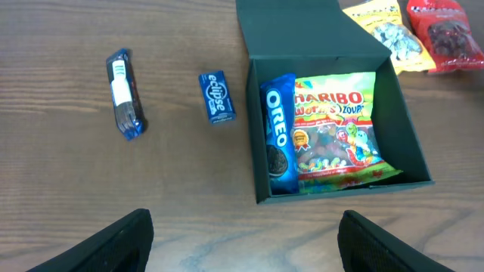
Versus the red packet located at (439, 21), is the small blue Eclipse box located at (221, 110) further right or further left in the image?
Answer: left
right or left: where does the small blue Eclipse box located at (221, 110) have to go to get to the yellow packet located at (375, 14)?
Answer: right
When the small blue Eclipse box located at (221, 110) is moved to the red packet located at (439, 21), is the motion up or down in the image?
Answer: up
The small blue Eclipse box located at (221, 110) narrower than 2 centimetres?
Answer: no
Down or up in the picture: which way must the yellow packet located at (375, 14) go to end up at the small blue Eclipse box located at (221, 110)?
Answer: down
